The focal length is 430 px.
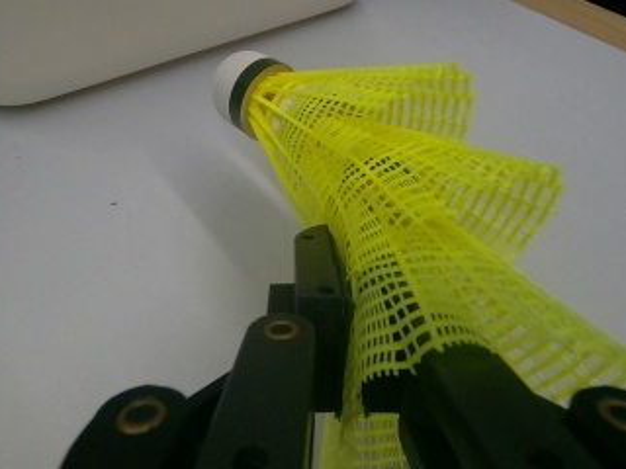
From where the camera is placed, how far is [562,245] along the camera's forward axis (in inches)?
6.58

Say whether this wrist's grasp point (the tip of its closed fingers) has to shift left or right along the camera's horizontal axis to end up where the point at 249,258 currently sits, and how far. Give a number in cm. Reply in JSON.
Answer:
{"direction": "left", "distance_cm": 2.9}

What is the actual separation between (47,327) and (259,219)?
3.16 inches

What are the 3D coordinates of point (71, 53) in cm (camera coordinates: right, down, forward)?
(-10.9, -8.1, 18.7)

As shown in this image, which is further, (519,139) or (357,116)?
(519,139)

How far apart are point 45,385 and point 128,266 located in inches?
1.76

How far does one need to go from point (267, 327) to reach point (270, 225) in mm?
95

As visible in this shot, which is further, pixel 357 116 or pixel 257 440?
pixel 357 116

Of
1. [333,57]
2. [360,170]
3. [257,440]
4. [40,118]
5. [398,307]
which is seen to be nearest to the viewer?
[257,440]

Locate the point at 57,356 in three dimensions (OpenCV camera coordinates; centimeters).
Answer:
(-7.9, 3.8, 12.9)

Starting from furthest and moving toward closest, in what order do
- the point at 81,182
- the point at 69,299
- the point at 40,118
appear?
the point at 40,118, the point at 81,182, the point at 69,299

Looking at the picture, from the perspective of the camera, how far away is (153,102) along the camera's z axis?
8.14 inches

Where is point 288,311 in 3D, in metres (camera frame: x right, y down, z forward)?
(-0.005, 0.015, 0.081)

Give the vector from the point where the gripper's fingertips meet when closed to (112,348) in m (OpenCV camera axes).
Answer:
(-0.069, 0.029, 0.019)

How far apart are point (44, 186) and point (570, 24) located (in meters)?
0.352

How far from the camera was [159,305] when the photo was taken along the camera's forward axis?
0.141 meters

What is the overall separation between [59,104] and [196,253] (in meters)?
0.116

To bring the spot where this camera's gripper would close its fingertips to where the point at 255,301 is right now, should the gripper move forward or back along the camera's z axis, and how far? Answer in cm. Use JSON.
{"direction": "forward", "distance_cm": 3.2}

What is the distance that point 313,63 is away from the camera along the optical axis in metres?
0.236

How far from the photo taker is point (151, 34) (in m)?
0.203

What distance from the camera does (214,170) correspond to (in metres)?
0.181

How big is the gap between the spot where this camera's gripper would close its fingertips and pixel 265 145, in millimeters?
40

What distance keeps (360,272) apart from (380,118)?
0.172 ft

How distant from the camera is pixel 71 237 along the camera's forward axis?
0.511 ft

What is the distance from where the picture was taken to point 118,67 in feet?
0.671

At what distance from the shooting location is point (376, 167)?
0.318 feet

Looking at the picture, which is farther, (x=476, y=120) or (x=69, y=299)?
(x=476, y=120)
